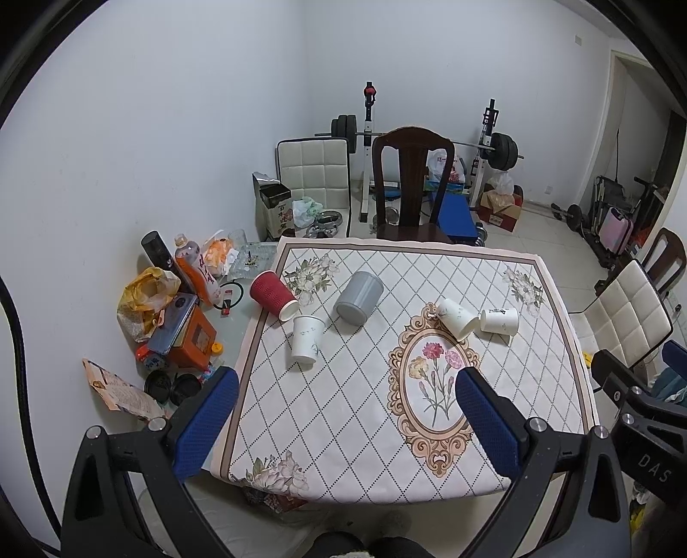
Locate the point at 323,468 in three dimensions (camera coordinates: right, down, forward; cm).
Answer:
(-4.0, 33.0, 41.2)

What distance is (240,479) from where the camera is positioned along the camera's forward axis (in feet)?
1.275

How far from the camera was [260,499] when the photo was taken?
1.839 ft

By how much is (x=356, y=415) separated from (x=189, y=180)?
79.5cm

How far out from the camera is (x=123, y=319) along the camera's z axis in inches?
17.41

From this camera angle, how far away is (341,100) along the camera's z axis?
1.813 m

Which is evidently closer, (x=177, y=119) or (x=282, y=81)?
(x=177, y=119)

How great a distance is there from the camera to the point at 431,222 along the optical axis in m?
1.424

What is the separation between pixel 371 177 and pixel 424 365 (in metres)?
2.120

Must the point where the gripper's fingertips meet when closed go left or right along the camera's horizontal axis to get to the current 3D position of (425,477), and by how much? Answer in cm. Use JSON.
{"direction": "right", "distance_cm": 15.0}

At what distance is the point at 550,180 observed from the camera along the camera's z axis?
2033 mm

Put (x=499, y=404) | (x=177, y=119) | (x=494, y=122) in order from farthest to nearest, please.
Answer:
(x=494, y=122) → (x=177, y=119) → (x=499, y=404)

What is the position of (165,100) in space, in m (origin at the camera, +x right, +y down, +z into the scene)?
(-0.490, -0.518, 0.445)

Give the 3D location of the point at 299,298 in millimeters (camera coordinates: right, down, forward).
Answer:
(-117, 18, 678)

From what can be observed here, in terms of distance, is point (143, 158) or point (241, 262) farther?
point (241, 262)

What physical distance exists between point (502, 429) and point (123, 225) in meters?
0.707

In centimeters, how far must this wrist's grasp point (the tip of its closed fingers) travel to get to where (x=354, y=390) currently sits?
42.1

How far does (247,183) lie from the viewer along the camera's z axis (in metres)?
1.049

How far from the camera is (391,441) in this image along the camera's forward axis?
44.3 centimetres

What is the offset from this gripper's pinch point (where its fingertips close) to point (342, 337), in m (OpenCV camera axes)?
(-0.005, 0.071, 0.469)

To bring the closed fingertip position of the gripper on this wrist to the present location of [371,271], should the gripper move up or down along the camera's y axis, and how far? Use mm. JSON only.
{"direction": "up", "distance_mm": 90}

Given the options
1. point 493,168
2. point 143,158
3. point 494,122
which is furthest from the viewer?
point 493,168

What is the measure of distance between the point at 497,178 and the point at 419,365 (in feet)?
6.821

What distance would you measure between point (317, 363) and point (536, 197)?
3013mm

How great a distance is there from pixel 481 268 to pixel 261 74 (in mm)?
1308

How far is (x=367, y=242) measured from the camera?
2.647 ft

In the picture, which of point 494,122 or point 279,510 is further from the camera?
point 494,122
